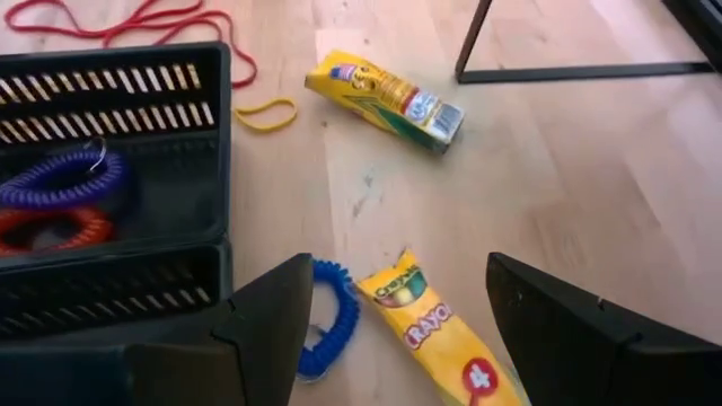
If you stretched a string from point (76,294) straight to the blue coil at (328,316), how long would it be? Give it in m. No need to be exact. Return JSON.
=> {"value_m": 0.11}
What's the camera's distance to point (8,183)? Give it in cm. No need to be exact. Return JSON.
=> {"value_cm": 18}
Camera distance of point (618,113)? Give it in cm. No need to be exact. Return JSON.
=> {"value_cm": 25}
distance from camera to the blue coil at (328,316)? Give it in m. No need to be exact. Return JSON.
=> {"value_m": 0.18}
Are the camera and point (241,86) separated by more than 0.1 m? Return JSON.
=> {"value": true}
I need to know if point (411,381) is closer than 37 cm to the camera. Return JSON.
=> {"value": true}
